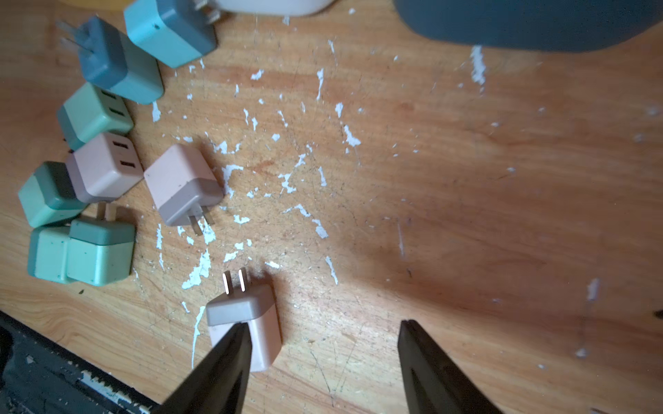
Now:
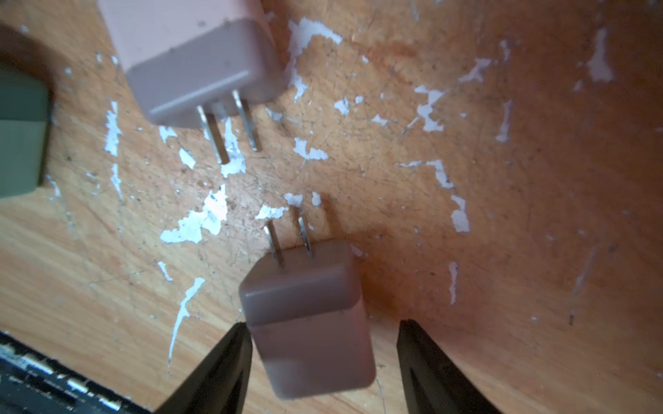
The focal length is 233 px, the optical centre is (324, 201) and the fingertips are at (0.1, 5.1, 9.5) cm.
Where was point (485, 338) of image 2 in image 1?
[365, 303]
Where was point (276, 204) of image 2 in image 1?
[231, 251]
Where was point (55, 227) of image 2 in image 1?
[135, 296]
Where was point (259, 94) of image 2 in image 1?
[210, 201]
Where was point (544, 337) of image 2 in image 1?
[401, 291]
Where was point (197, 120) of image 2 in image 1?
[187, 220]
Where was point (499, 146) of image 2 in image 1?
[324, 188]
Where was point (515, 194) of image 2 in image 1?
[342, 209]
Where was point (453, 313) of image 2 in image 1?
[339, 289]
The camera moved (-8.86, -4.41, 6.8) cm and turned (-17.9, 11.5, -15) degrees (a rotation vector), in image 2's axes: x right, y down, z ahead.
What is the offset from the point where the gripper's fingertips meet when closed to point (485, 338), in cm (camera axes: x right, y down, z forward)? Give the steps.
Match in image 1: (365, 303)
Lens distortion: small
Without the rotation = (365, 303) rotated by (17.9, -11.5, 15) degrees = (300, 225)
Shift in x = 300 - 485 = -185 px
Pixels from centre = 300 - 324 = -24 px
Depth = (focal length × move right - pixels from centre × move ahead) / shift = (233 × (-8.86) - (-24) × 6.8) / (-185) = (-2064.38 - (-163.2)) / (-185) = -1901.18 / (-185) = 10.3 cm
Right of the camera ≈ 7.2 cm
Down from the camera ≈ 5.7 cm
Offset = (right, down, depth) - fingertips = (7.2, 5.7, 10.3) - (0.1, 5.1, 9.5) = (7.1, 0.6, 0.8) cm
Between the fingers? no
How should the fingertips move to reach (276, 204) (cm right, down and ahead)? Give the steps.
Match in image 1: (231, 251)
Lens distortion: small
Without the rotation = (231, 251) rotated by (17.9, -11.5, 15) degrees = (170, 144)
Shift in x = 170 - 276 = -106 px
Pixels from centre = 170 - 324 = -154 px
Depth = (focal length × move right - pixels from centre × move ahead) / shift = (233 × (-8.86) - (-154) × 6.8) / (-106) = (-2064.38 - (-1047.2)) / (-106) = -1017.18 / (-106) = 9.6 cm
Right of the camera = (x - centre x) × depth / focal length = (276 - 324) × 9.6 / 233 = -2.0 cm
Down from the camera = (y - centre y) × depth / focal length = (204 - 201) × 9.6 / 233 = 0.1 cm
Offset = (right, down, depth) - fingertips = (-2.0, 0.1, 9.6) - (0.1, 5.1, 9.5) = (-2.1, -5.0, 0.1) cm
Between the fingers? no
